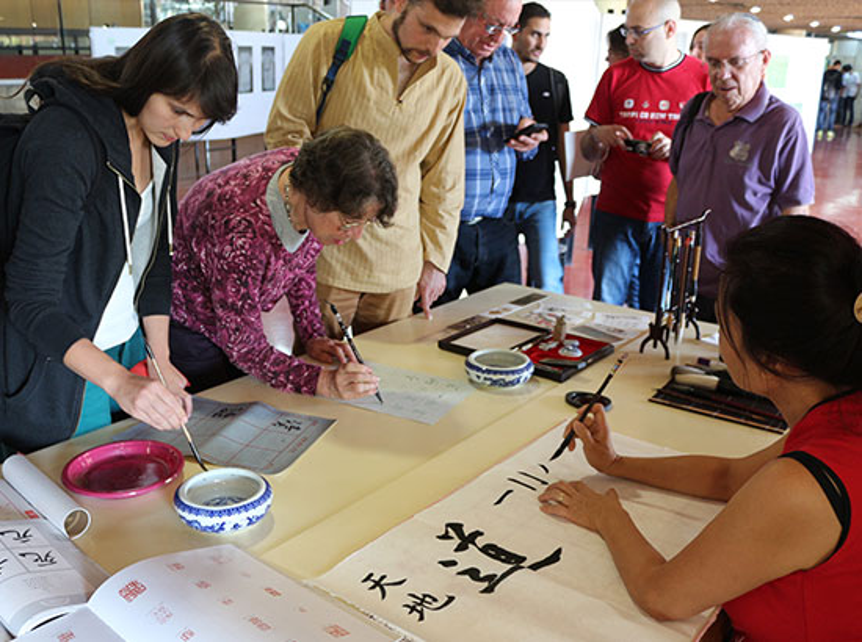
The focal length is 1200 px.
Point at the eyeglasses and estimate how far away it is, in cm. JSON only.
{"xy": [731, 61], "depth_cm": 289.7}
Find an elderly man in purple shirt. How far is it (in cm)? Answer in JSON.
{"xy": [737, 151], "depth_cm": 293.4}
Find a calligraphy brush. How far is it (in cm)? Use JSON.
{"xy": [182, 425], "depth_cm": 193.1}
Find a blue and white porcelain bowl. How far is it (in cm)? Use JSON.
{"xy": [223, 500], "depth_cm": 185.9}
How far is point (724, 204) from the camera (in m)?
2.954
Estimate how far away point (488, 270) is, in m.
3.424
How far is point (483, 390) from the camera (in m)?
2.300
